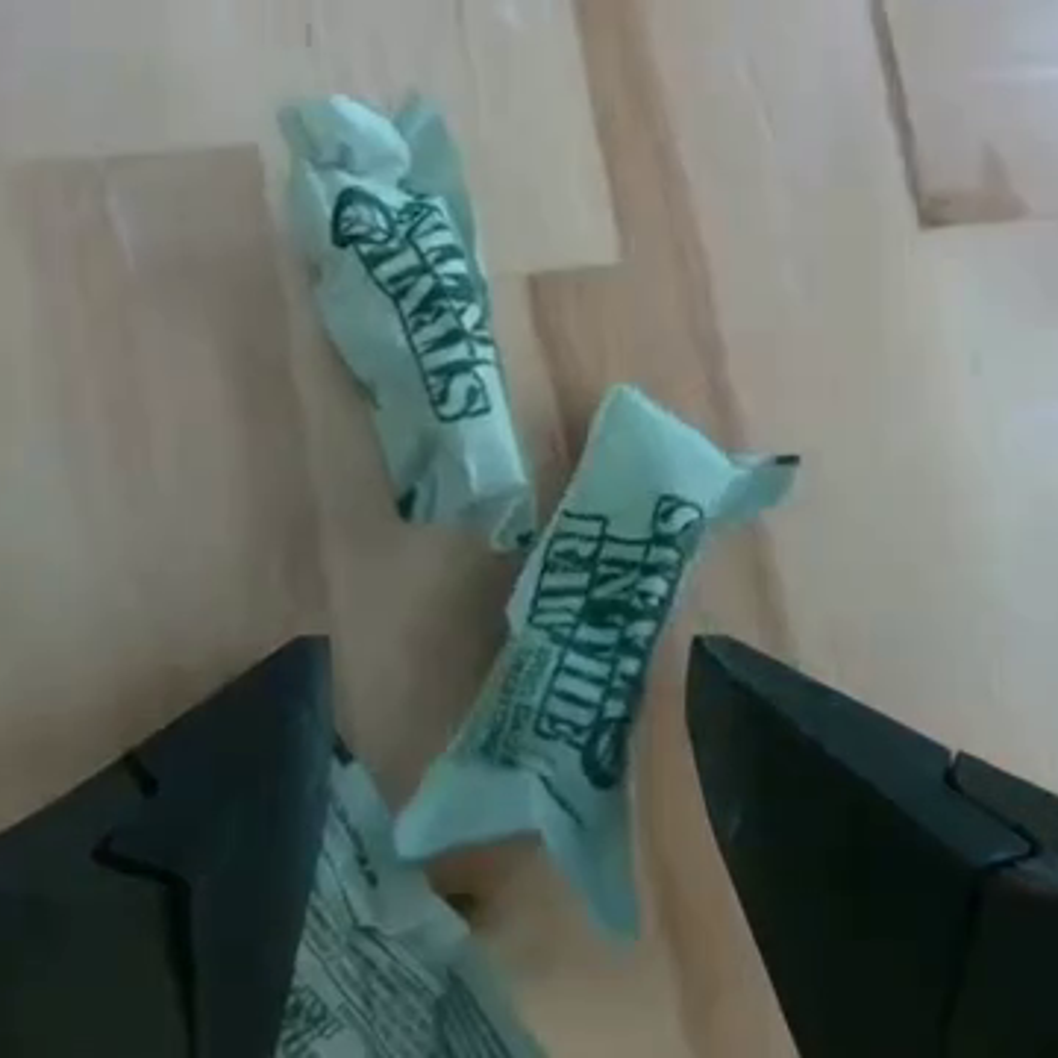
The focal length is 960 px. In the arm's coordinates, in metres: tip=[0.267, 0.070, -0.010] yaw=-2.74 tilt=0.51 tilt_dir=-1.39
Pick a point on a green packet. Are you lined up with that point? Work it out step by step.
Green packet: at (583, 653)
Spot straight below the gripper: (533, 684)
Gap right in the picture ≈ 0.004 m
Gap up in the picture ≈ 0.003 m
Picture right, in the arm's axes = (cos(yaw), sin(yaw)) = (cos(-2.74), sin(-2.74)) = (-0.920, -0.391)
Picture up, in the arm's axes = (-sin(yaw), cos(yaw)) = (0.391, -0.920)
Move = gap right × picture right + gap up × picture up = 0.004 × (-0.920, -0.391) + 0.003 × (0.391, -0.920) = (-0.003, -0.004) m
New position = tip + move = (0.267, 0.070) + (-0.003, -0.004) = (0.264, 0.066) m
Distance to move = √((-0.003)² + (-0.004)²) = 0.005 m
Lined up (within 0.02 m)? 0.005 < 0.02, so yes
